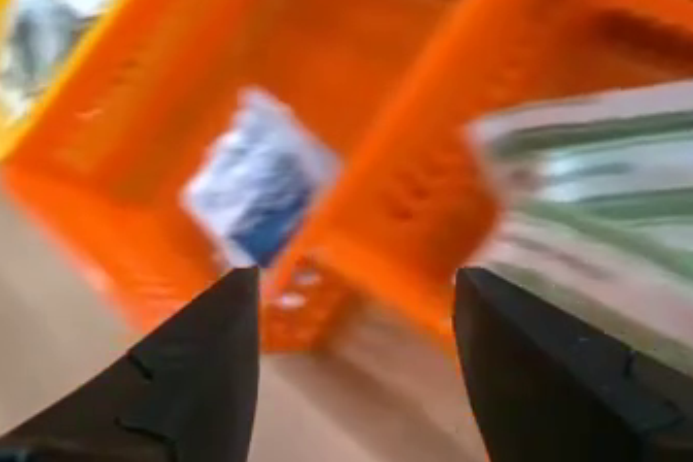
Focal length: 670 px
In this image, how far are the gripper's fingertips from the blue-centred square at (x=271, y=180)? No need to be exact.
107mm
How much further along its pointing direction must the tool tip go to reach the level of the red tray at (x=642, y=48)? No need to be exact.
94mm
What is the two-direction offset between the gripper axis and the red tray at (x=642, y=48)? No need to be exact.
86mm right and 24mm up
